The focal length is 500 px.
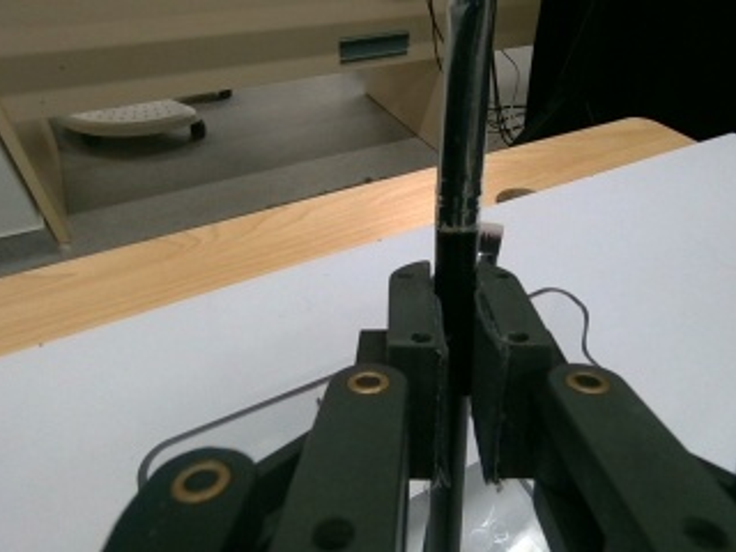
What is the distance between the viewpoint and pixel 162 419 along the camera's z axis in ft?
0.777

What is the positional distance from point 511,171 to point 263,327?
0.281 metres

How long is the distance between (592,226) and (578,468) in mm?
329

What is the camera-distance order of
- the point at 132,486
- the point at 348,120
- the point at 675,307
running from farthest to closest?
the point at 348,120 > the point at 675,307 > the point at 132,486

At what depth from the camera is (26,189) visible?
118.6 centimetres

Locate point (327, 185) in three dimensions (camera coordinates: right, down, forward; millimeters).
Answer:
(-119, -276, 1530)

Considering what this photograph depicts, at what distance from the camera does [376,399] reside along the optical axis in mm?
68

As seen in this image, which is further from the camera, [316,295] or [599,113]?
[599,113]

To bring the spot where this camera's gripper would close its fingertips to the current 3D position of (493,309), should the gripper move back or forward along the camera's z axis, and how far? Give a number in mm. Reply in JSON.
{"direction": "back", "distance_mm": 25}

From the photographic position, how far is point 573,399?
66mm

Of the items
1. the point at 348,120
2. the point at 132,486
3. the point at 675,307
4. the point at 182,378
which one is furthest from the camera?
the point at 348,120

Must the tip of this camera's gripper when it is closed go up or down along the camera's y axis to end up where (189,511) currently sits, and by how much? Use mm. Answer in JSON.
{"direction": "down", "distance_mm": 17}

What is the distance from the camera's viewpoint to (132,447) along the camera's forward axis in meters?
0.227

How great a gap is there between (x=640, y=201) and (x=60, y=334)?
0.410 m

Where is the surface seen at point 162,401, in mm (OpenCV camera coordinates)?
(-98, 60, 245)

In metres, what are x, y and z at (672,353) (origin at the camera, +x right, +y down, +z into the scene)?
(0.168, 0.043, 0.264)

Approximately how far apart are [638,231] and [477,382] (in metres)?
0.316

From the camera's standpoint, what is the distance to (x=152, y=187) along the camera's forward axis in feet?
4.954

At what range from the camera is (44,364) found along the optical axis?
10.27 inches

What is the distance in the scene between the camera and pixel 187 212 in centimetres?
142.2

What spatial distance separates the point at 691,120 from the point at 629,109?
18.7cm

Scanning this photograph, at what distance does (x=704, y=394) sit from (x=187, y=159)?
5.361 ft

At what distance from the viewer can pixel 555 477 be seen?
69mm

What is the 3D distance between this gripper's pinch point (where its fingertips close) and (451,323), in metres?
0.020

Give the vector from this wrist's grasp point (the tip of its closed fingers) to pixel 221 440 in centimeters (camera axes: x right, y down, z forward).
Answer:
(-8.2, 6.6, 11.5)

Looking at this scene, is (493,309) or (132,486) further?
(132,486)

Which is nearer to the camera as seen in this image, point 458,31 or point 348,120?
point 458,31
